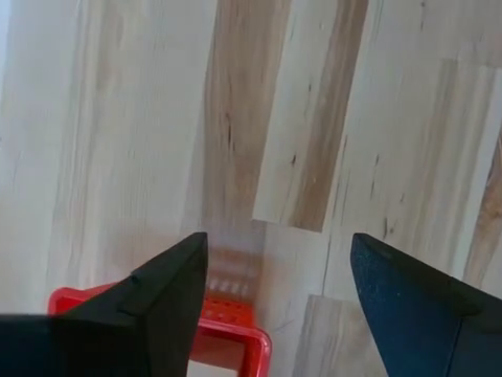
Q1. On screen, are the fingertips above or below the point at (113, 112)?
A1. The fingertips appear below the point at (113, 112) in the camera image.

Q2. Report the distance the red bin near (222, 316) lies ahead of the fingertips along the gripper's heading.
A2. It's 5.0 centimetres.

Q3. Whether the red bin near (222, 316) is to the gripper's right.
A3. Nope.

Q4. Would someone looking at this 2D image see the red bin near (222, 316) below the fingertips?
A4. Yep.

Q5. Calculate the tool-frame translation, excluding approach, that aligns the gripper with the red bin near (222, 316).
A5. It's 2.7 centimetres left and 6.8 centimetres down in the gripper's frame.

